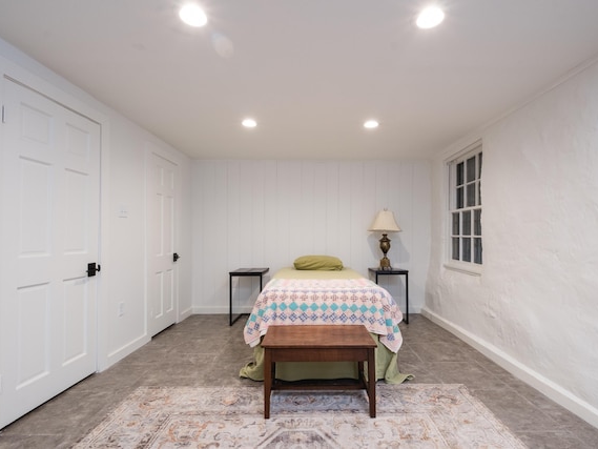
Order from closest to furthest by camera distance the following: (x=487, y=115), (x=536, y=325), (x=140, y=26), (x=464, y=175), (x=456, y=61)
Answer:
(x=140, y=26)
(x=456, y=61)
(x=536, y=325)
(x=487, y=115)
(x=464, y=175)

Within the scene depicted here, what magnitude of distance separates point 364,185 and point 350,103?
6.59 feet

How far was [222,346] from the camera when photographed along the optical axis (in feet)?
9.91

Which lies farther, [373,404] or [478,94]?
[478,94]

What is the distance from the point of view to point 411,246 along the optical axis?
429 centimetres

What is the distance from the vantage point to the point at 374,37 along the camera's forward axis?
1.59 m

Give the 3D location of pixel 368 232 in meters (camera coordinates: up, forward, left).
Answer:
(-0.12, 4.29, -1.01)

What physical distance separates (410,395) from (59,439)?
216cm

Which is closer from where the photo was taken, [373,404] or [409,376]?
[373,404]

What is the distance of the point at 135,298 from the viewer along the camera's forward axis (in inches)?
114

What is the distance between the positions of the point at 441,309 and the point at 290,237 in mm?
2200

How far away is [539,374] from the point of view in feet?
7.03

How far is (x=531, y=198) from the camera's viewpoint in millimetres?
2272

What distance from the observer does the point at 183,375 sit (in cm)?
238

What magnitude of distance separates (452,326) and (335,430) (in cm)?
228

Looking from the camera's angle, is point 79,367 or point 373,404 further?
point 79,367

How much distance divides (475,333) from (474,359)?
362mm

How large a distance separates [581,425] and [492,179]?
193cm

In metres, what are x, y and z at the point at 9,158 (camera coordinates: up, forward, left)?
(0.38, 1.70, 1.68)

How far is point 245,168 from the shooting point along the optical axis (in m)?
4.31

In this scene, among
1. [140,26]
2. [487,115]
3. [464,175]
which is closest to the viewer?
[140,26]

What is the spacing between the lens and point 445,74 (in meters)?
1.96

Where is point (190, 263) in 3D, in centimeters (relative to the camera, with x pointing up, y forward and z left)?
(-56, 424, 157)
